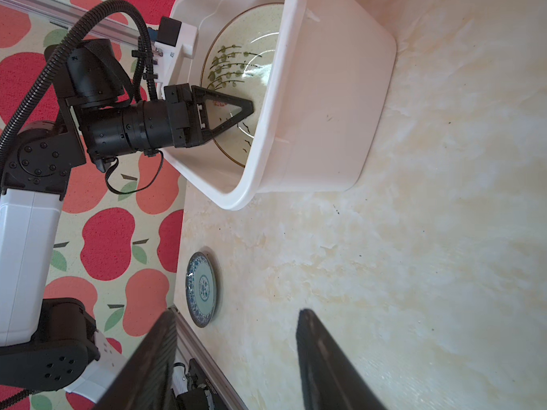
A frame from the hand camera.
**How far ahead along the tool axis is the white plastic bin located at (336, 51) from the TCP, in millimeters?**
Looks like 198 mm.

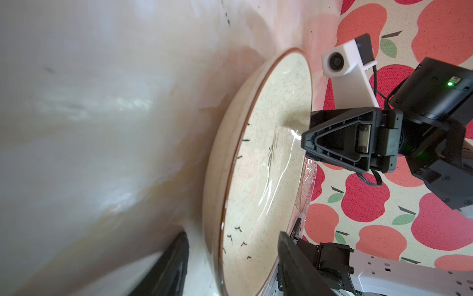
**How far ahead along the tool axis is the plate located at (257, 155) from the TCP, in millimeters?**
Looks like 70 mm.

